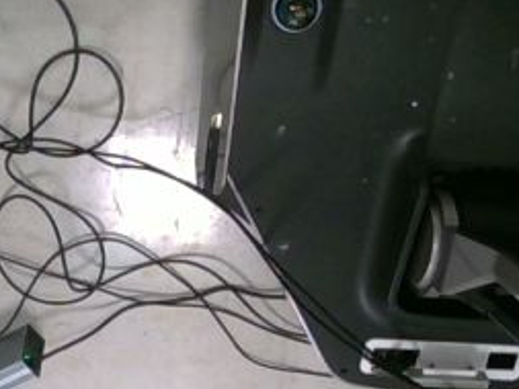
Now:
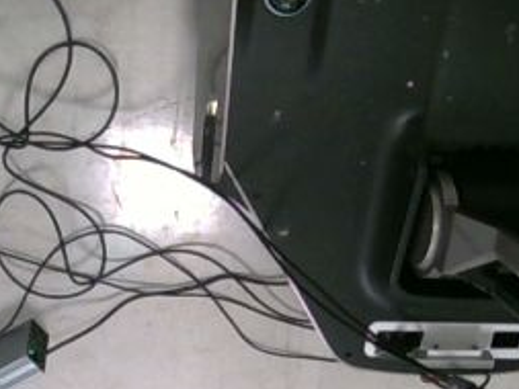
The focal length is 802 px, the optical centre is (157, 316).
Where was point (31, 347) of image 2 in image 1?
[27, 352]
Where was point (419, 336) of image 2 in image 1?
[415, 355]
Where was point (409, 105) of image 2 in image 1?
[412, 125]
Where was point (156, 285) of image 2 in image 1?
[154, 294]
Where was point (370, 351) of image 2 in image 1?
[365, 367]
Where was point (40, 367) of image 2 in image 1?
[34, 372]
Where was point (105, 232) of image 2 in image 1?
[105, 240]
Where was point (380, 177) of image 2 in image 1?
[381, 195]
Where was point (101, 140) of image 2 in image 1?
[104, 148]
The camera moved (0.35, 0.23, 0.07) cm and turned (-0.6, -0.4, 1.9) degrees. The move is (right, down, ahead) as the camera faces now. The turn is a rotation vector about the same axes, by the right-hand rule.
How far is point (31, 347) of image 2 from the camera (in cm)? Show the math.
Same point in image 1: (27, 352)
Lens distortion: small
Without the rotation = (27, 352) rotated by (0.6, 0.4, -1.9) degrees = (34, 348)
Disparity in x = 34 − 31 = 3 px, too small to triangulate
Estimated depth ≈ 134.6 cm
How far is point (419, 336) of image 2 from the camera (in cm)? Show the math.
Same point in image 1: (415, 355)
Lens distortion: small
Without the rotation = (415, 355) rotated by (0.6, 0.4, -1.9) degrees = (422, 338)
Disparity in x = 422 − 419 = 3 px, too small to triangulate
Estimated depth ≈ 101.8 cm
